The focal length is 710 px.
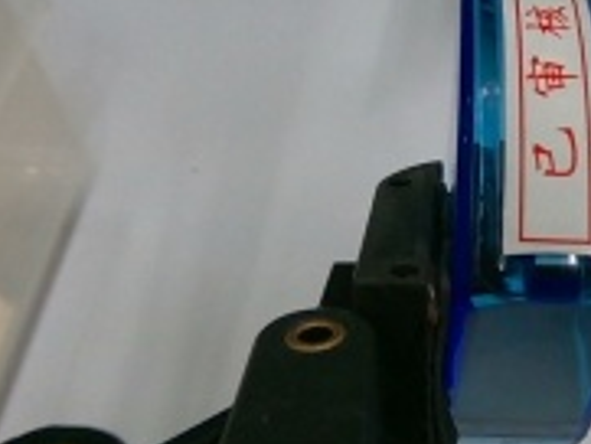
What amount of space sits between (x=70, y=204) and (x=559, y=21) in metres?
0.225

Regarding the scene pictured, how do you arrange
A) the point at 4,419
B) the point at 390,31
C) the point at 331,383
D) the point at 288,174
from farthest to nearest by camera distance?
the point at 390,31
the point at 288,174
the point at 4,419
the point at 331,383

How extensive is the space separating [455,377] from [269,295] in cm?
16.4

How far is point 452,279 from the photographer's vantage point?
75 millimetres

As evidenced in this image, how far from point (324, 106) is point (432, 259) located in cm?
20.8

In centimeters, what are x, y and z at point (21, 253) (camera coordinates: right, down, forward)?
(-7.9, 0.9, 23.3)

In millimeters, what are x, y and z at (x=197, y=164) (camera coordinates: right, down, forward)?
(-35, -21, 277)

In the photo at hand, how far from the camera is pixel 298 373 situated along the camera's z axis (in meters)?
0.069

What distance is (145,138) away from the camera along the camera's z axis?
28.7 cm

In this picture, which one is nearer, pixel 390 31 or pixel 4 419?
pixel 4 419

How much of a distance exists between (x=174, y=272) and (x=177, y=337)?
24 millimetres

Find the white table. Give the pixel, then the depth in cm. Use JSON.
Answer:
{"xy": [249, 8], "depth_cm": 31.8}

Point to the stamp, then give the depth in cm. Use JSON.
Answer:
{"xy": [550, 217], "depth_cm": 6.9}

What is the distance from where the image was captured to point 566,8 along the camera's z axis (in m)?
0.080

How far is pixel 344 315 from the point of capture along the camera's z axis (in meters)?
0.077

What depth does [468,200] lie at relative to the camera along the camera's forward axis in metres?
0.073

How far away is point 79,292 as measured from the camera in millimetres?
256

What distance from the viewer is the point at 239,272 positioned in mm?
251

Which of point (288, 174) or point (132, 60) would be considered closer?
point (288, 174)
